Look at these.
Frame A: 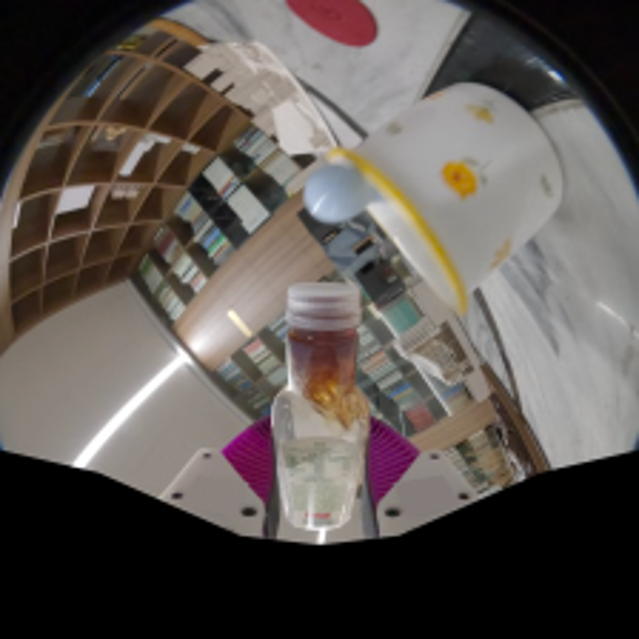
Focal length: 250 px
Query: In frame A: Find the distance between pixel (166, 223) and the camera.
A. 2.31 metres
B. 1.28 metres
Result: A. 2.31 metres
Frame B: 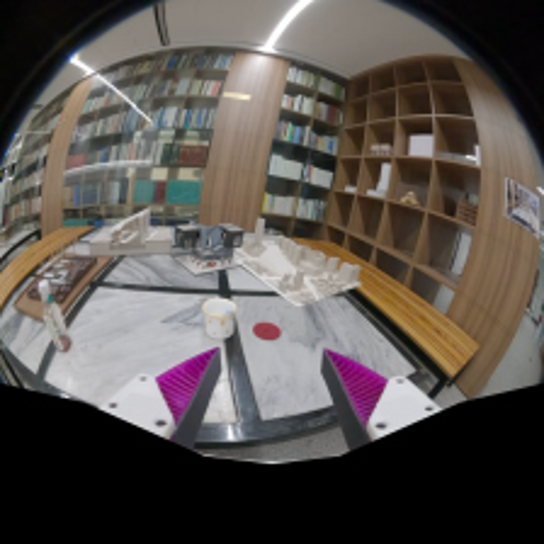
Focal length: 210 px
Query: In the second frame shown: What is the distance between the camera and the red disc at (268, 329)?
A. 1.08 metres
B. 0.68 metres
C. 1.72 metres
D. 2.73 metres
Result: B. 0.68 metres
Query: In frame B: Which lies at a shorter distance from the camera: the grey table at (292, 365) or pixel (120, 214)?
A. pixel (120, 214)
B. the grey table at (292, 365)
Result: B. the grey table at (292, 365)
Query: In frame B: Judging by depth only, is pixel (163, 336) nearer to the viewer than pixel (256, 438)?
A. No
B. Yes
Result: A. No
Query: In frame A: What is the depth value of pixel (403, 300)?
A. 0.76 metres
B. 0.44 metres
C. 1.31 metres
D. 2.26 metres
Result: D. 2.26 metres
